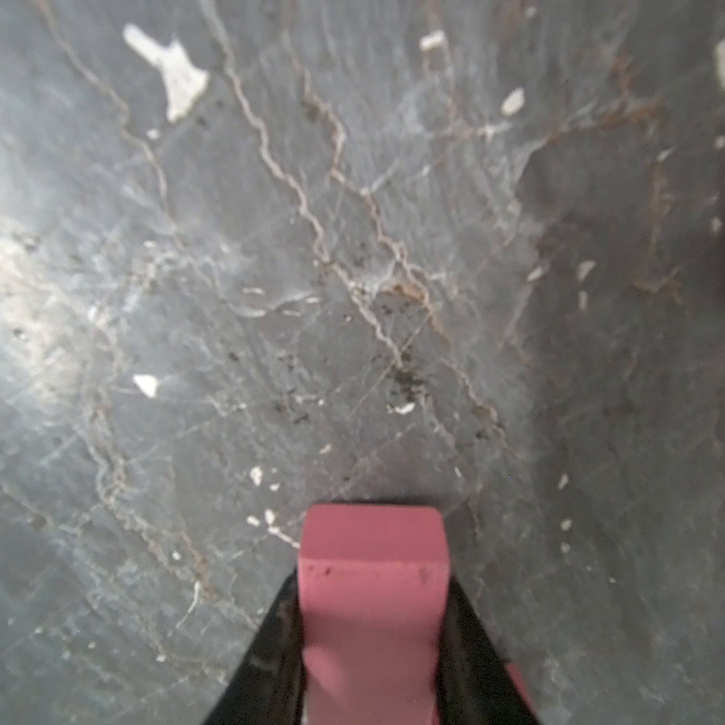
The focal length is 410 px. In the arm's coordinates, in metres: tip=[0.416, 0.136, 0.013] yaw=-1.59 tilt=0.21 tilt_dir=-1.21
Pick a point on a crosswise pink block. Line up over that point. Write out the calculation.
Crosswise pink block: pixel (389, 653)
Where the gripper would land: (377, 595)
Gap right in the image ≈ 0.000 m
Gap up in the image ≈ -0.002 m
Image right, in the arm's axes = (cos(yaw), sin(yaw)) = (cos(-1.59), sin(-1.59)) = (-0.019, -1.000)
Image up, in the arm's axes = (-sin(yaw), cos(yaw)) = (1.000, -0.019)
Move = gap right · image right + gap up · image up = 0.000 · (-0.019, -1.000) + (-0.002) · (1.000, -0.019) = (-0.002, 0.000) m
New position = tip + move = (0.416, 0.136) + (-0.002, 0.000) = (0.414, 0.136) m
Length of the move = √((-0.002)² + 0.000²) = 0.002 m
Lined up before moving (within 0.02 m)? 0.002 < 0.02, so yes
